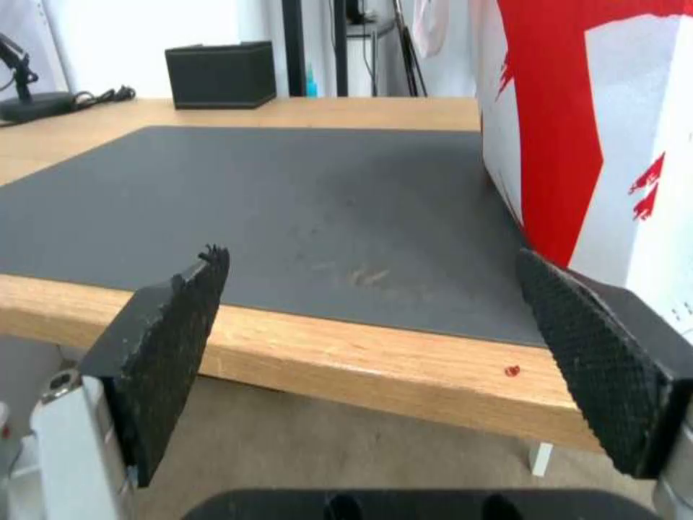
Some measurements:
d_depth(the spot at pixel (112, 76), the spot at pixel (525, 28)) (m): 0.738
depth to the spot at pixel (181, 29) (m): 0.861
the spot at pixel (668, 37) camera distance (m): 0.151
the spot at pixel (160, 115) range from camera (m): 0.757
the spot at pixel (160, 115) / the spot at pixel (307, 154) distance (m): 0.447
